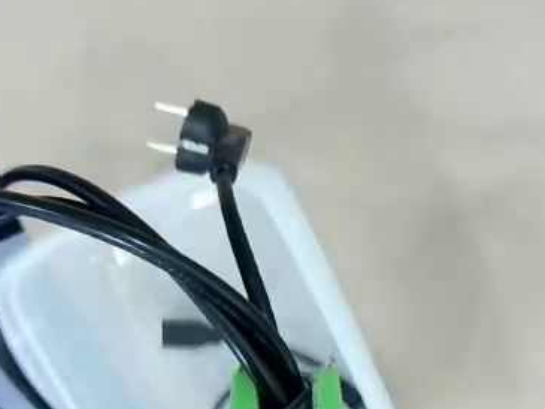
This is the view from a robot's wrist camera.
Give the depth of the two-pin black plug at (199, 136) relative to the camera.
9.4 inches
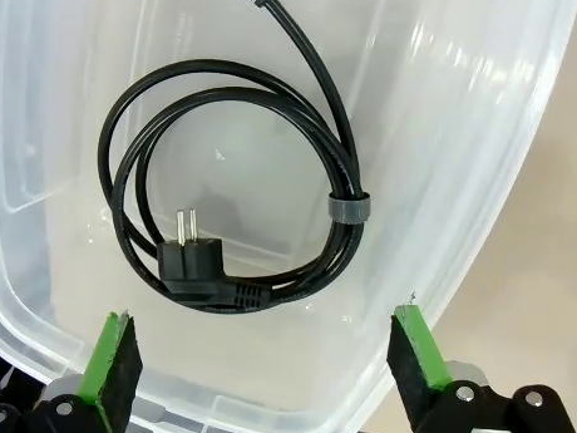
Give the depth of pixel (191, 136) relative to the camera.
9.7 inches
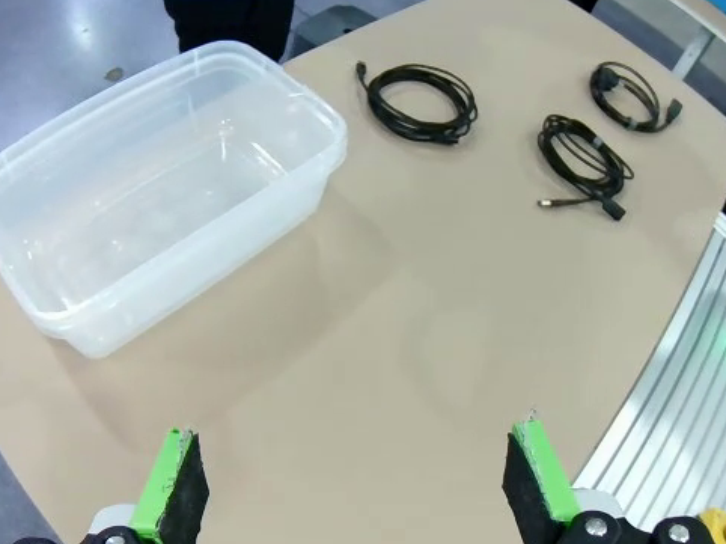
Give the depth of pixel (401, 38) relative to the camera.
31.0 inches
